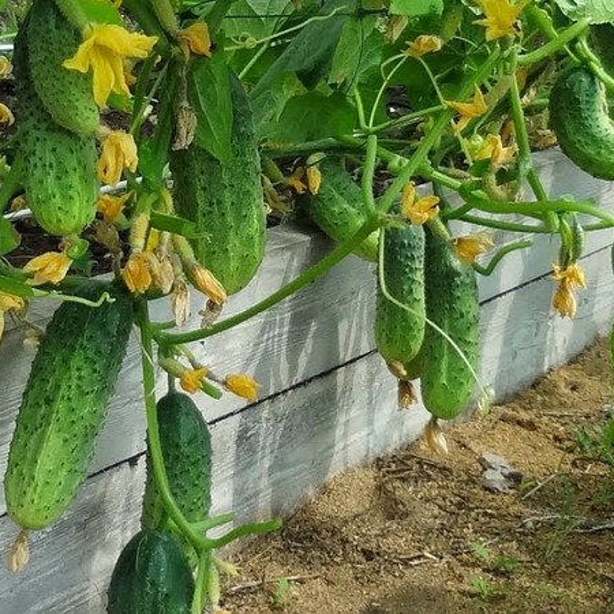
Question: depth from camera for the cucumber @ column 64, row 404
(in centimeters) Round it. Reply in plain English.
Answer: The cucumber @ column 64, row 404 lies at roughly 89 cm from the camera.

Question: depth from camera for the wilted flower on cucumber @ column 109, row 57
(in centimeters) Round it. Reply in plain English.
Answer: The wilted flower on cucumber @ column 109, row 57 lies at roughly 74 cm from the camera.

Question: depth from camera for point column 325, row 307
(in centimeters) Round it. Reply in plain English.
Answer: Point column 325, row 307 lies at roughly 119 cm from the camera.

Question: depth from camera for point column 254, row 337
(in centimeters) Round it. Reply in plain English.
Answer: Point column 254, row 337 lies at roughly 113 cm from the camera.

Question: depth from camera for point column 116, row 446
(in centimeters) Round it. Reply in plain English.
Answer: Point column 116, row 446 lies at roughly 105 cm from the camera.

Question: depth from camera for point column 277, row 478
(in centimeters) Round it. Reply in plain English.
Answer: Point column 277, row 478 lies at roughly 119 cm from the camera.

